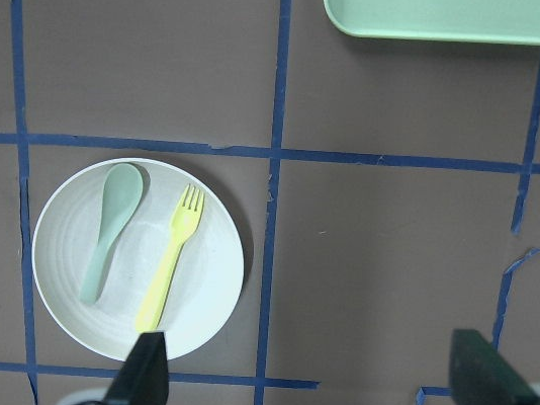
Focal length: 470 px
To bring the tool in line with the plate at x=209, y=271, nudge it left.
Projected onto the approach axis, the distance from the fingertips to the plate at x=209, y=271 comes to 30.2 centimetres.
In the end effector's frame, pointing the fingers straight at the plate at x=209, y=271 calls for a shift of 8.1 centimetres to the left and 6.7 centimetres down.
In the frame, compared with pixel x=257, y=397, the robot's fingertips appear higher.
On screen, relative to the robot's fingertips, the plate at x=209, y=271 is higher.
